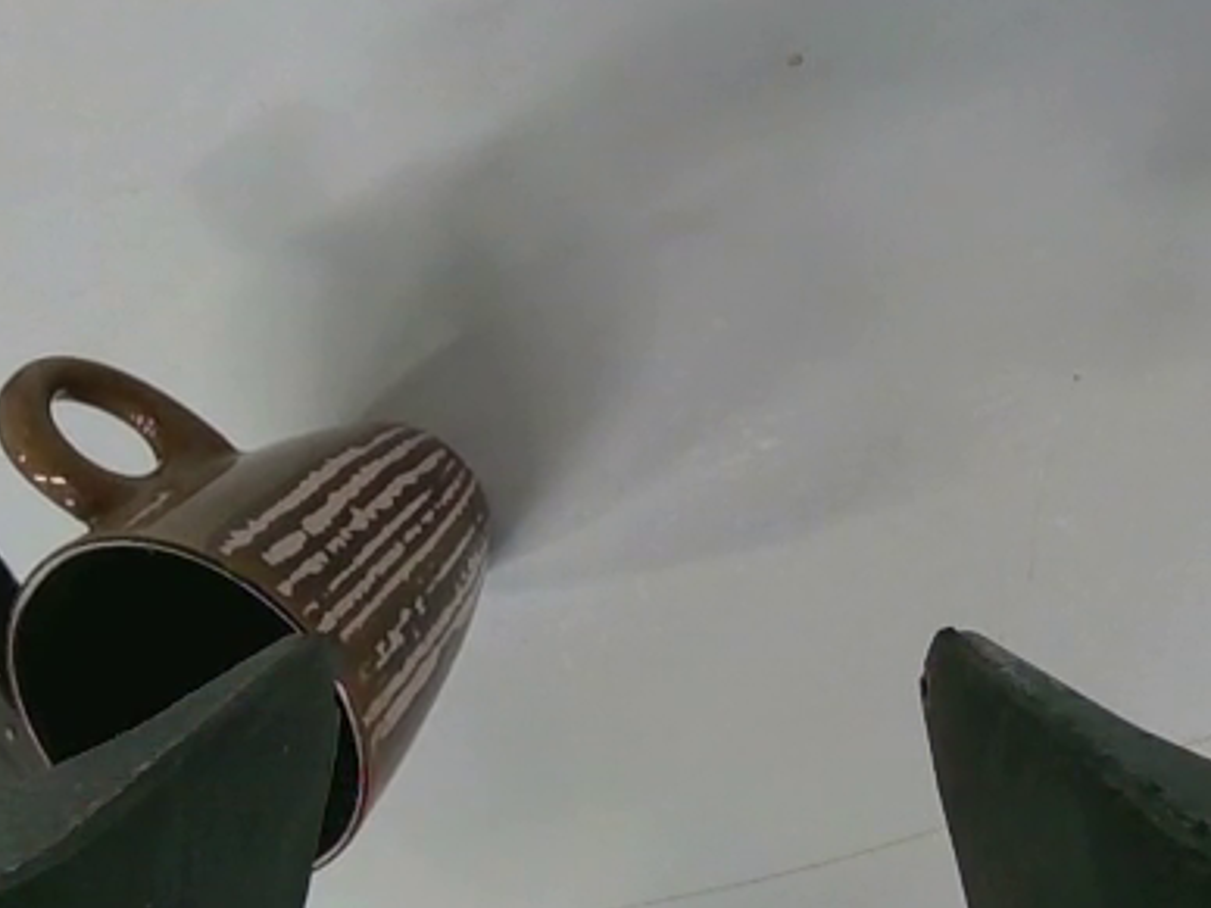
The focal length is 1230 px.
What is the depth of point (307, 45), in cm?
23.7
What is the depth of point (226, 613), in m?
0.241
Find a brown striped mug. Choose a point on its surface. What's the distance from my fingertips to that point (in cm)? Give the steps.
Where the fingertips would meet: pixel (628, 655), depth ≈ 14.9 cm
Brown striped mug: pixel (344, 538), depth ≈ 20.6 cm
Ahead = object depth − fingertip depth = 20.6 − 14.9 = 5.7 cm
Right of the fingertips ≈ -4.8 cm
Down from the fingertips ≈ -1.3 cm
Straight-line distance = √(ahead² + right² + down²) = √(5.7² + (-4.8)² + (-1.3)²) = 7.6 cm
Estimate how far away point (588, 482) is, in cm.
25.9
